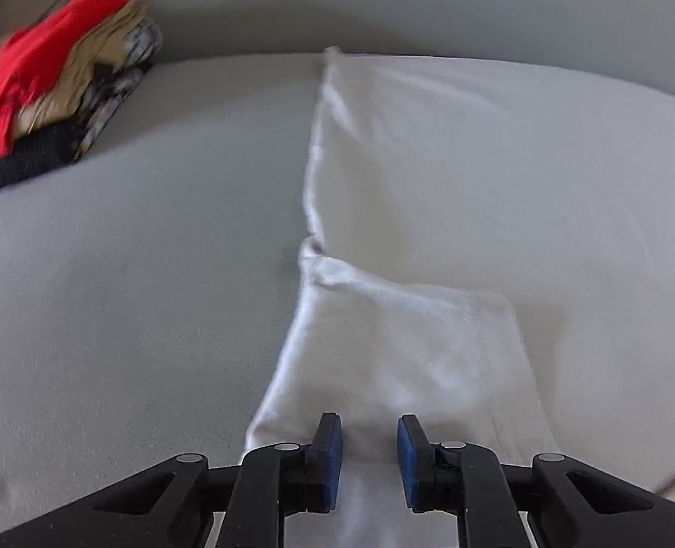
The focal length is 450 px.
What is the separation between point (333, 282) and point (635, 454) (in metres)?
0.157

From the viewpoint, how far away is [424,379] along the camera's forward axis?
0.177 metres

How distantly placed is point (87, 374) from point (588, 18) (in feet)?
1.834

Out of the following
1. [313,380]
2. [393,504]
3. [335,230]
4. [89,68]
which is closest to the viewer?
[393,504]

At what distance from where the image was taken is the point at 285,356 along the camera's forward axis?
0.183m

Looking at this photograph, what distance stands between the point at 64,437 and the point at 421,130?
309mm

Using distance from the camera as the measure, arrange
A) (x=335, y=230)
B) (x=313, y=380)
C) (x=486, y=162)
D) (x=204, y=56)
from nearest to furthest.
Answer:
(x=313, y=380) < (x=335, y=230) < (x=486, y=162) < (x=204, y=56)

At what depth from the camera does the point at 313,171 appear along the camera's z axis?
295 millimetres

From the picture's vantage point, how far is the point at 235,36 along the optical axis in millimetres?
501

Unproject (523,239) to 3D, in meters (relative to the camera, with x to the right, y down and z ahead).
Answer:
(0.108, -0.022, 0.247)

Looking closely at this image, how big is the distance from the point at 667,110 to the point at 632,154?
143 millimetres

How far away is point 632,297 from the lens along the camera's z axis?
0.692 feet

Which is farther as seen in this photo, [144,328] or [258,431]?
[144,328]

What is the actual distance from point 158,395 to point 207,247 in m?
0.098

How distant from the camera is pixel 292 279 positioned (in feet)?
0.746

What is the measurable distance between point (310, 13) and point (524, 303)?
0.435 m

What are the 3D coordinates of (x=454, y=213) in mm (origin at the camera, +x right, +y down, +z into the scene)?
(70, -37, 264)

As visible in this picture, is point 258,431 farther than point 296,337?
No

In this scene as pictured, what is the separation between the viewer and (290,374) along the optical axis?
0.175 m

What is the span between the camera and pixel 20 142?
340 millimetres

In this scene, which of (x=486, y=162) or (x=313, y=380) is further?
(x=486, y=162)

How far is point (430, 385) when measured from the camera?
0.572 feet

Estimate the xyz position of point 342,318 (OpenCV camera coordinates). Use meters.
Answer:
(0.002, 0.019, 0.196)
